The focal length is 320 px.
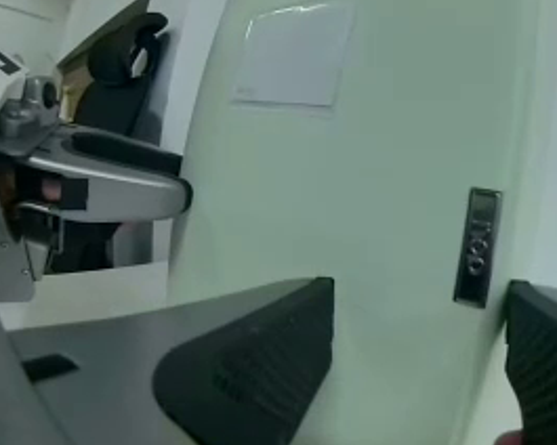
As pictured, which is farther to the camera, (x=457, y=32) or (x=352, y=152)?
(x=352, y=152)

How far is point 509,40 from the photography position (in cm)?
6.6

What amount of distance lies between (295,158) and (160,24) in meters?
0.726

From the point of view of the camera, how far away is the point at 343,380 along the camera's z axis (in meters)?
0.119

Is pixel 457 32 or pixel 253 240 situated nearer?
pixel 457 32

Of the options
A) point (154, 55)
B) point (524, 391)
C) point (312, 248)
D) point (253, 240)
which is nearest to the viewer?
point (524, 391)

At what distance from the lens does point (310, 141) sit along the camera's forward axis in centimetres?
12.4

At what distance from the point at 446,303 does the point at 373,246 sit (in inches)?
1.20

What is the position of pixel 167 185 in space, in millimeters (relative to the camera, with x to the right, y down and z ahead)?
(-66, -19, 203)

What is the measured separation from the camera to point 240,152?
0.517 ft

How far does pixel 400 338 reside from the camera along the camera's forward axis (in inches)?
4.06

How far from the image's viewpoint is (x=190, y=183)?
7.45 inches

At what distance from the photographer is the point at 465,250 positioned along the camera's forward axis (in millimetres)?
86

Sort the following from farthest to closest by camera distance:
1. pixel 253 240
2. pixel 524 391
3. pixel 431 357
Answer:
pixel 253 240, pixel 431 357, pixel 524 391

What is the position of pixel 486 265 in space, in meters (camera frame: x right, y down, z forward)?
(0.058, 0.016, 0.081)

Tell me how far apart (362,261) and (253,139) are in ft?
0.250

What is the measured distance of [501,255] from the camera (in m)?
0.079

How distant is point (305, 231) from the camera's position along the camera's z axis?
0.128 meters

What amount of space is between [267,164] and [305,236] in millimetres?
36

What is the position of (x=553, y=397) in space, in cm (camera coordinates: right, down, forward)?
(5.8, 4.8, 5.7)

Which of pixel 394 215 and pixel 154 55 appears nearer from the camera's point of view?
pixel 394 215

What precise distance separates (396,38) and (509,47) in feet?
0.135
